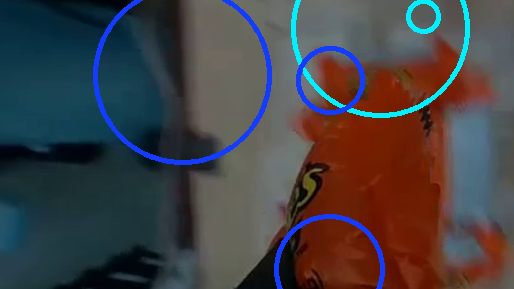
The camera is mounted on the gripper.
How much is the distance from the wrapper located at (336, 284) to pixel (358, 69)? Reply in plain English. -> They're about 18 centimetres apart.
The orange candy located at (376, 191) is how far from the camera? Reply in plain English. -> 8 centimetres, roughly.
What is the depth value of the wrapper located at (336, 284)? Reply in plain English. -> Somewhere near 7 centimetres.
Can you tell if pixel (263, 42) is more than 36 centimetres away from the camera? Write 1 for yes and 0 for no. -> 0
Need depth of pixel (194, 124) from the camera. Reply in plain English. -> It's 28 centimetres away.
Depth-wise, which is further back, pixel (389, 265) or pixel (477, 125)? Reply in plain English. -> Pixel (477, 125) is more distant.
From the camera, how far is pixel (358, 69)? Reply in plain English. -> Its depth is about 23 centimetres.
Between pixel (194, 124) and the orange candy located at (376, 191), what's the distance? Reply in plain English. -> They're about 22 centimetres apart.
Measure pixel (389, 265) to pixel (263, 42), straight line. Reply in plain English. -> Just about 21 centimetres.
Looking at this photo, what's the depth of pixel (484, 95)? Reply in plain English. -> Estimated at 20 centimetres.
